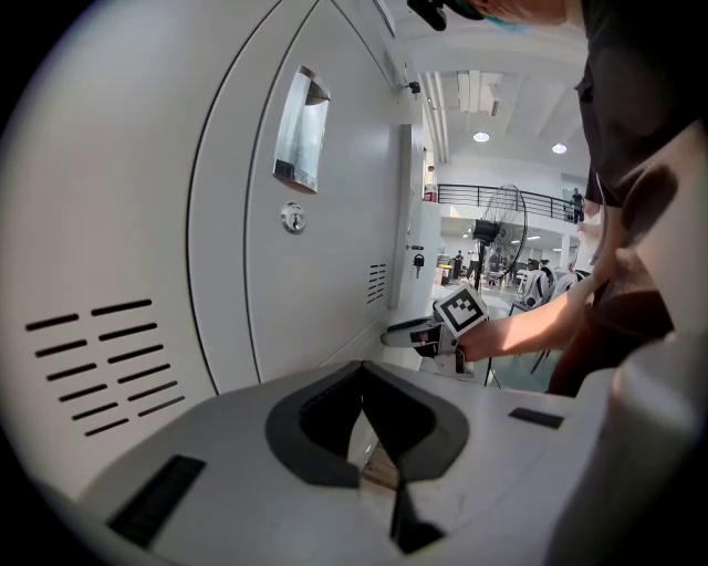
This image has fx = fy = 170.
(1) Figure out whether the surface at (398,203) or the surface at (476,179) is nearer the camera.
Solution: the surface at (398,203)
(2) Estimate the distance that separates the surface at (476,179) and the surface at (229,282). Write numbers in words.
Solution: six hundred eighty-four centimetres
(3) Roughly how much farther back than the surface at (229,282) is the surface at (438,287)? Write numbers in words.
Solution: three hundred fifty-nine centimetres
(4) What distance separates the surface at (468,161) from the camera? Write numbers in words.
Solution: four hundred twenty-nine centimetres
(5) Is the surface at (444,207) nearer the camera than the surface at (365,215), or is it the reverse?
Solution: the surface at (365,215)
(6) Quick check: how far is the surface at (398,203) from the surface at (444,207)? Write numbers in words.
Solution: six hundred seventeen centimetres
(7) How far is the surface at (438,287) to the surface at (365,215)? Write numbers in words.
Solution: three hundred ninety-five centimetres
